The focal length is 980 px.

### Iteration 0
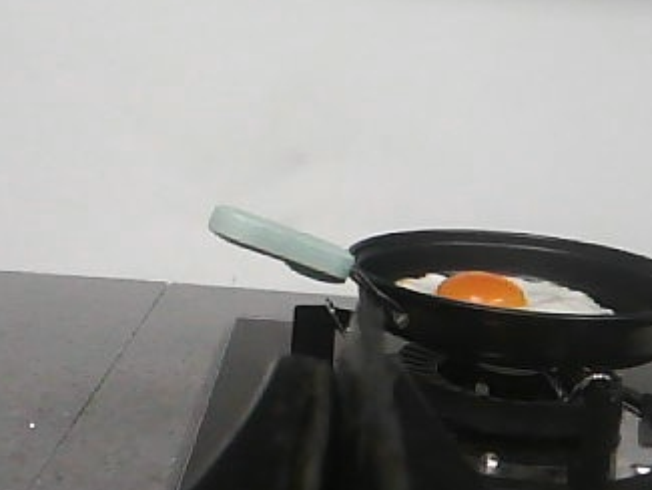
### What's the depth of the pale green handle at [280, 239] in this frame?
389 millimetres

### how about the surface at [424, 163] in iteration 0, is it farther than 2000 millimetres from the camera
No


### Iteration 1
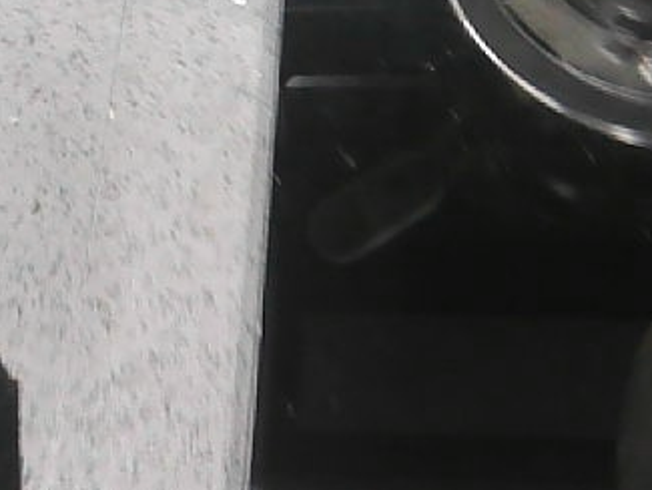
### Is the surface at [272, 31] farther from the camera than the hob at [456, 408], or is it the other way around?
The surface at [272, 31]

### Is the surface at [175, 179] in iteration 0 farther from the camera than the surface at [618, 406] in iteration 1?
Yes

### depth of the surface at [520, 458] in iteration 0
431 millimetres

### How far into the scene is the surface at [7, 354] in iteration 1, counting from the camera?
320 millimetres

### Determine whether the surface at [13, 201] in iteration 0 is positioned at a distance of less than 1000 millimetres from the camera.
Yes

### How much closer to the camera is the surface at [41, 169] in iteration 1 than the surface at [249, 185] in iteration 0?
399 millimetres

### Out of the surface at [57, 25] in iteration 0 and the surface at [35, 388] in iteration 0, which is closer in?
The surface at [35, 388] in iteration 0

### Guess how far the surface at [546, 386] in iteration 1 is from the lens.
305 millimetres

